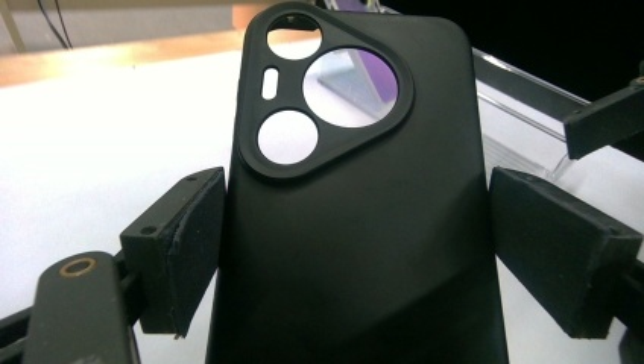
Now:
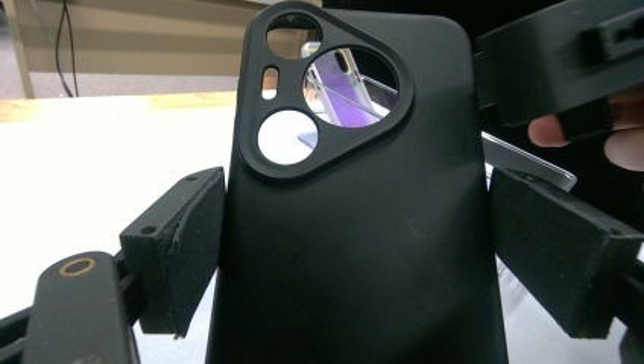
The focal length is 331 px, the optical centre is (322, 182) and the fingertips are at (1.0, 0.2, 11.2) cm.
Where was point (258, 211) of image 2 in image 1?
[346, 205]
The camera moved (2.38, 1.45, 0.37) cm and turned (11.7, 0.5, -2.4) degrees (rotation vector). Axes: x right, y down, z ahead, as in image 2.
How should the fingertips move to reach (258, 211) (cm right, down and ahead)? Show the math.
Match in image 1: (346, 205)
Lens distortion: small
Without the rotation = (346, 205) rotated by (-11.7, -0.5, 2.4) degrees = (341, 276)
Disparity in x = 341 − 258 = 83 px
Pixels from centre = 341 − 322 = 19 px
Depth = (focal length × move right − pixels from centre × move ahead) ÷ disparity = (331 × 2.38 − 19 × 0.37) ÷ 83 = (787.78 − 7.03) ÷ 83 = 780.75 ÷ 83 = 9.4 cm
Right of the camera = (x − centre x) × depth ÷ focal length = (258 − 322) × 9.4 ÷ 331 = -1.8 cm
Down from the camera = (y − centre y) × depth ÷ focal length = (211 − 182) × 9.4 ÷ 331 = 0.8 cm
Offset = (right, down, depth) − fingertips = (-1.8, 0.8, 9.4) − (1.0, 0.2, 11.2) = (-2.8, 0.6, -1.8) cm
Would the fingertips close on that exact spot? maybe
